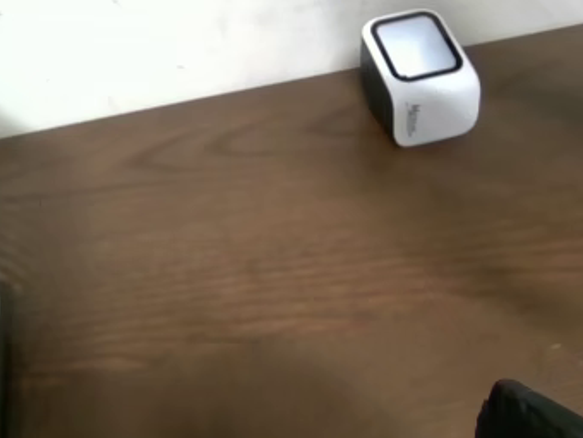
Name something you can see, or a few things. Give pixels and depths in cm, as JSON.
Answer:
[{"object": "small white scanner", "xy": [420, 76], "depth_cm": 55.7}]

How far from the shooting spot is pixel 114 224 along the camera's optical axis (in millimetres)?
520

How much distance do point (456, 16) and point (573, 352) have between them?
1.399 ft

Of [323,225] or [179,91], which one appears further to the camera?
[179,91]

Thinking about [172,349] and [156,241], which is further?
[156,241]

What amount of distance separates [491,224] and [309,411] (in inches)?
9.21

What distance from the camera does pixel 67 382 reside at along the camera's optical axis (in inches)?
15.89

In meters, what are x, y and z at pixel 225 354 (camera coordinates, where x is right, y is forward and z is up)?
(-0.051, 0.420, -0.102)

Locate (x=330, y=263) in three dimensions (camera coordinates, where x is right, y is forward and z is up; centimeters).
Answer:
(3.0, 47.9, -3.7)

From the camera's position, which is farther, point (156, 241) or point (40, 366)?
point (156, 241)

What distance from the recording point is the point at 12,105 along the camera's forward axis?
0.61 metres

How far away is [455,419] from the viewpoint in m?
0.38

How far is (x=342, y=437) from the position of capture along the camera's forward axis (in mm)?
376

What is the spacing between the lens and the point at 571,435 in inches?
3.10

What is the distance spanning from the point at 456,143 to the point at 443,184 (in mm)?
65

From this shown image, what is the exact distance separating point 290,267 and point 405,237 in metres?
0.10

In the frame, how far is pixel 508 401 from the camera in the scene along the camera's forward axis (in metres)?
0.09

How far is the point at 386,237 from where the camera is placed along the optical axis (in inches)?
19.60
